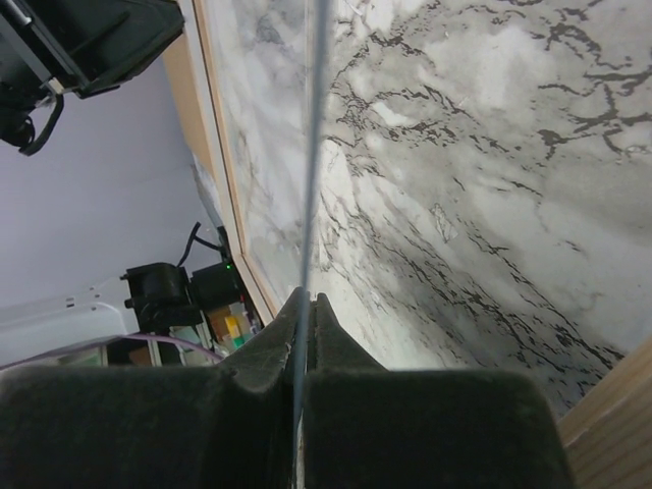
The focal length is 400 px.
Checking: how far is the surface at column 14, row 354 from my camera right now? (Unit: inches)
18 inches
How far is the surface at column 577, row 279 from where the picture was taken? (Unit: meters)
0.08 meters
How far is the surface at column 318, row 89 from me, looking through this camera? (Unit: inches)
6 inches
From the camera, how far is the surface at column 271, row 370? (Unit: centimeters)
8 centimeters
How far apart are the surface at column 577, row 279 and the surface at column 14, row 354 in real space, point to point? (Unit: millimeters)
577 millimeters
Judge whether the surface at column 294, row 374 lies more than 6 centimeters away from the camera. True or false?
True
